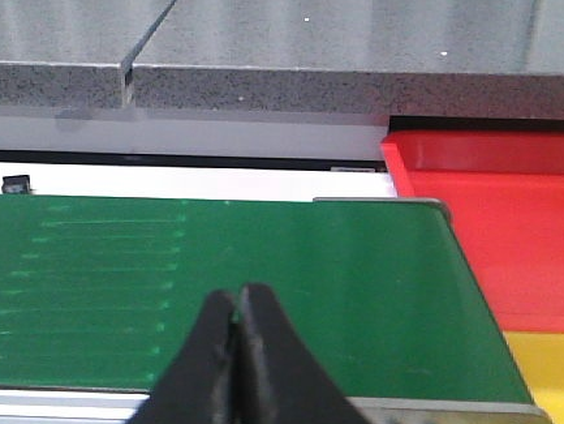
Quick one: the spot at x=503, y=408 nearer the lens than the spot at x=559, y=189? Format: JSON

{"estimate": true}

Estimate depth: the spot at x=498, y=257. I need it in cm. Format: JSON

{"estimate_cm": 46.1}

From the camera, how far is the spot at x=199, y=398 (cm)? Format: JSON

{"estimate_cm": 7.9}

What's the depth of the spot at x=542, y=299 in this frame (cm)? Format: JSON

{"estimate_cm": 42.3}

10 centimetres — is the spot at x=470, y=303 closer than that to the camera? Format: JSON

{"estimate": false}

